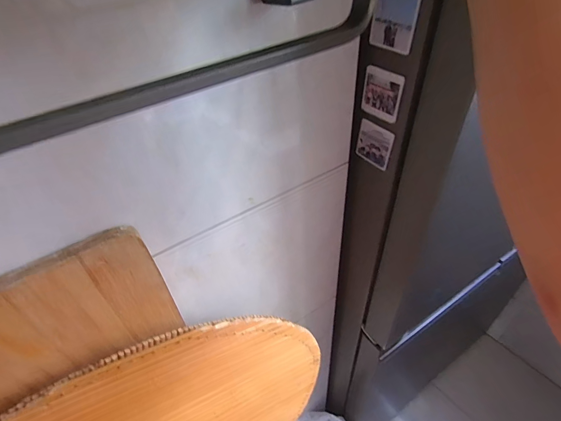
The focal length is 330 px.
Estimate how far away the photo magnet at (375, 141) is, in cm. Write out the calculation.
Edge pixels: (363, 118), (385, 171)
Actual span ~ 7.0 cm
Span in pixels = sqrt((385 - 363)**2 + (171 - 118)**2) = 57 px
Distance = focal length * actual span / span in pixels = 330 * 7.0 / 57 = 40.5 cm
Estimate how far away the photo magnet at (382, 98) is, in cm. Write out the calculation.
Edge pixels: (387, 70), (376, 118)
Actual span ~ 5.4 cm
Span in pixels = sqrt((387 - 376)**2 + (118 - 70)**2) = 49 px
Distance = focal length * actual span / span in pixels = 330 * 5.4 / 49 = 36.4 cm
